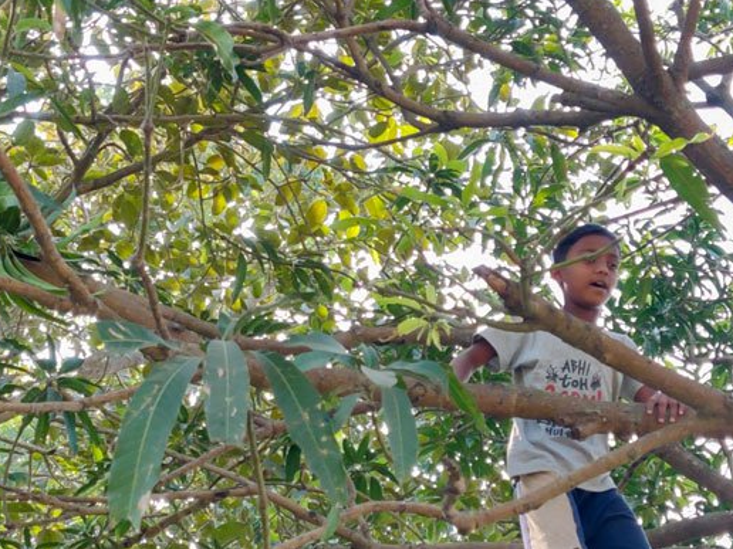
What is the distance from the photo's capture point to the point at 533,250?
2629 millimetres

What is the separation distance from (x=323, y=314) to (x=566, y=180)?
785 millimetres

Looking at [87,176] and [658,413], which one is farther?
[87,176]

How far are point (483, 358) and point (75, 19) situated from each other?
1544 millimetres

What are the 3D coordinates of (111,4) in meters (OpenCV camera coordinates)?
(-0.66, -0.70, 4.04)

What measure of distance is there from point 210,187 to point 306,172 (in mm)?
386

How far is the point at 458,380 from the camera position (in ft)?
8.28

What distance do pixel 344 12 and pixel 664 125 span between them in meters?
0.94

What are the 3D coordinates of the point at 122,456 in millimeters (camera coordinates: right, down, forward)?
(-309, 230, 1948)

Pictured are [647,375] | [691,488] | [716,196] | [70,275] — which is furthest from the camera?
[691,488]

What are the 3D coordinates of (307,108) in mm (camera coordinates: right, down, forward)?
(-160, -446, 4203)

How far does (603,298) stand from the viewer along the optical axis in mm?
4131

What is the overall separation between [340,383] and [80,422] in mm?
1243

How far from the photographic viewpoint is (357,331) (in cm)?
348

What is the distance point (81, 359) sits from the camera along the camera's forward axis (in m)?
3.75

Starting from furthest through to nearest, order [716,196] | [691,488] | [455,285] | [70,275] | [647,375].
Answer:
1. [691,488]
2. [716,196]
3. [455,285]
4. [647,375]
5. [70,275]

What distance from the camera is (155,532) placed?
3.50 meters

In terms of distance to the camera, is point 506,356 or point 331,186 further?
point 331,186

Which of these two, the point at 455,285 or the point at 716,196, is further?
the point at 716,196

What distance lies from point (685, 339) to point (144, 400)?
3.06m

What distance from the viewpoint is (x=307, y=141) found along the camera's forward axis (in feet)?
14.5

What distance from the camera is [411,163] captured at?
13.5 ft

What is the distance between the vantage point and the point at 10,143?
365cm
